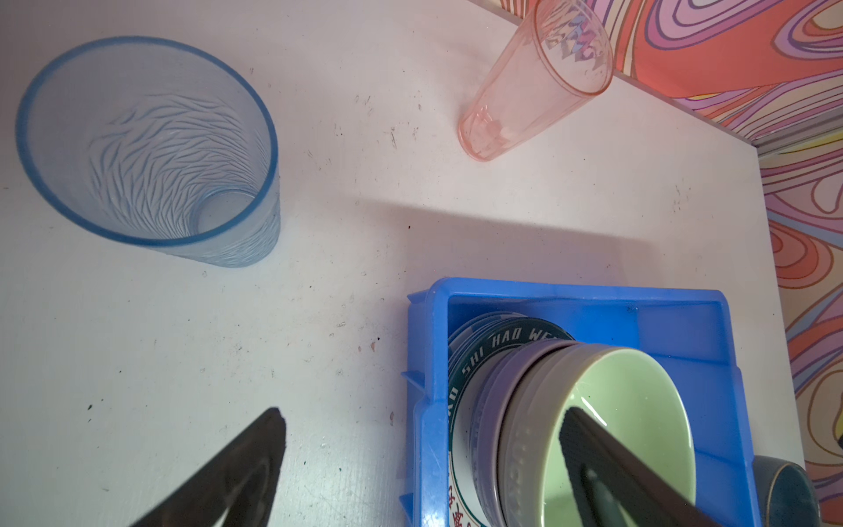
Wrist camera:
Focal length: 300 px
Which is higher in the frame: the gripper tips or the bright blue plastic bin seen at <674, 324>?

The bright blue plastic bin seen at <674, 324>.

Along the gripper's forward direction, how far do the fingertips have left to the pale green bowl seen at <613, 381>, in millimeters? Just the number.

103

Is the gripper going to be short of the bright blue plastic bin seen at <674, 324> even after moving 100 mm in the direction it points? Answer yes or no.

Yes.

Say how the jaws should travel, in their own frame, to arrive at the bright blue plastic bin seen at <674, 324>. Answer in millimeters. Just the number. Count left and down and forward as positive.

-316, 146, 228

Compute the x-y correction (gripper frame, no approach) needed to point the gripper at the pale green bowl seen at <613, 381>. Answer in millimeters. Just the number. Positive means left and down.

-151, 97

